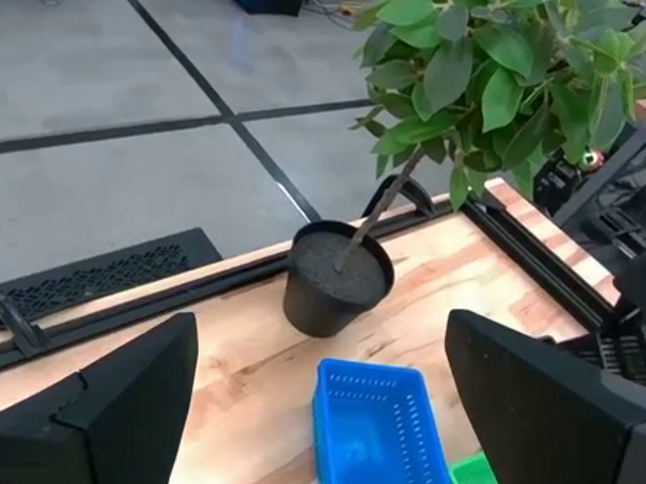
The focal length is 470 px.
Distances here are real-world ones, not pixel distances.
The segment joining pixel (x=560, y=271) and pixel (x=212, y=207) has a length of 1.4 m.
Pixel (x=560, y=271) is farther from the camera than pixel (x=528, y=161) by 0.5 m.
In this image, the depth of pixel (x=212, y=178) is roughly 2.0 m.
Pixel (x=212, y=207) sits 1.9 m from the camera.
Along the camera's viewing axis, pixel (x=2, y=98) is 1.9 m out.
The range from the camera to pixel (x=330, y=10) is 3.8 m.
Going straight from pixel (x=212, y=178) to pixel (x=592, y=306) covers 1.6 m.
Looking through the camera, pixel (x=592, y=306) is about 0.8 m away.
